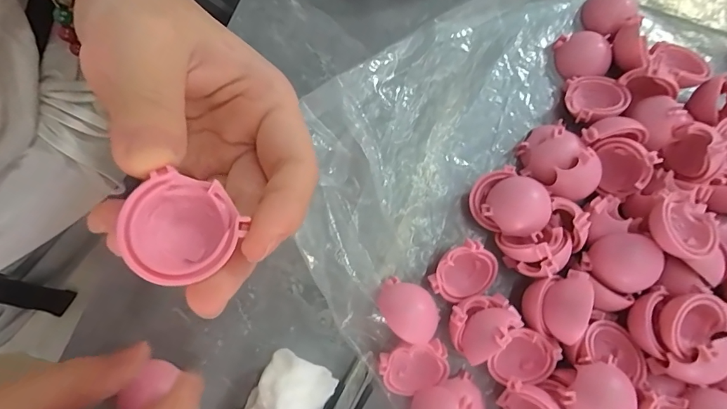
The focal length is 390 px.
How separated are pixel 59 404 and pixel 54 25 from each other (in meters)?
0.279

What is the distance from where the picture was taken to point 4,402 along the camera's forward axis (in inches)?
5.25

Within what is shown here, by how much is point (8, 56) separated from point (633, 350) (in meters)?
0.394

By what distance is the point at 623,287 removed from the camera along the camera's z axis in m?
0.178

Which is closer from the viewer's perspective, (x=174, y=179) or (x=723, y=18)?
(x=174, y=179)

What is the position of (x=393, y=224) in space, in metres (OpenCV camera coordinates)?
(0.015, 0.010, 0.199)

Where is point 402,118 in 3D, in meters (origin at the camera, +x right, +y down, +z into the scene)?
(0.021, -0.045, 0.207)

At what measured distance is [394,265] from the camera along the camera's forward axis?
0.197 meters

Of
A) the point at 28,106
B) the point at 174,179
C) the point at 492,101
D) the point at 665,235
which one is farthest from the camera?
the point at 28,106

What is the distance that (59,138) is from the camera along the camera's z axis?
0.939 feet

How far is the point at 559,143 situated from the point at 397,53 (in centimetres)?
9.5

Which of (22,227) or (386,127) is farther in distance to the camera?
(22,227)

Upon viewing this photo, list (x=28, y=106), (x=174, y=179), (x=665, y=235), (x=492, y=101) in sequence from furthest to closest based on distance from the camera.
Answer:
(x=28, y=106), (x=492, y=101), (x=665, y=235), (x=174, y=179)

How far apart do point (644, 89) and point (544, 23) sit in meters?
0.064

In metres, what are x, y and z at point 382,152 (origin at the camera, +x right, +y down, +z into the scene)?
(0.010, -0.027, 0.203)

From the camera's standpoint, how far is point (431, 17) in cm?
21.6

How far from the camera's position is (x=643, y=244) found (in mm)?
174

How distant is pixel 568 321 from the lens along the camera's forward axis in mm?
171

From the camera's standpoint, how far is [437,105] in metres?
0.210

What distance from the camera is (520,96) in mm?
216

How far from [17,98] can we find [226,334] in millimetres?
225

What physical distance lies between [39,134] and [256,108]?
23.8 centimetres
